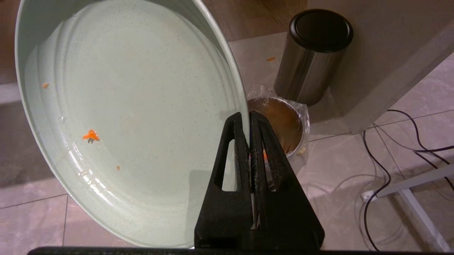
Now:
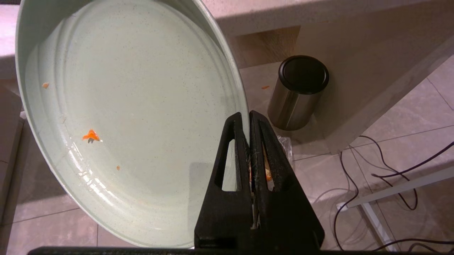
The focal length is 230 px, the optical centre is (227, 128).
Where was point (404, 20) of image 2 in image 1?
out of view
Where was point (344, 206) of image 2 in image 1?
[375, 195]
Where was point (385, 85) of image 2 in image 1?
[443, 22]
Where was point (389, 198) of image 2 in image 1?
[427, 186]
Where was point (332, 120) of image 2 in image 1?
[355, 90]
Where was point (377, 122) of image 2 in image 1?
[406, 97]
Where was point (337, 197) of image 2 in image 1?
[361, 184]
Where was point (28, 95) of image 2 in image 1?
moved
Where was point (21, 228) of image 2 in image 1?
out of view
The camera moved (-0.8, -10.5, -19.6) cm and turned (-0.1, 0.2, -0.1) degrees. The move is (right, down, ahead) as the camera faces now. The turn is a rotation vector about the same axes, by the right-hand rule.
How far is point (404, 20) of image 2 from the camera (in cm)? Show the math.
In image 1: out of view, so can't triangulate
Depth by eye ≈ 60.3 cm
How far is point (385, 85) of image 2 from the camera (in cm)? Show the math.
In image 1: (443, 22)
Lens distortion: small
With the camera's turn undone = (443, 22) rotated by (0.1, -0.2, 0.1) degrees = (442, 22)
Disparity in y = 22 − 85 = -63 px
Pixels from centre = 22 − 128 = -106 px
Depth = (focal length × move down − pixels from centre × move ahead) / disparity = (230 × (-10.5) − (-106) × (-19.6)) / (-63) = (-2415 − 2077.6) / (-63) = -4492.6 / (-63) = 71.3 cm
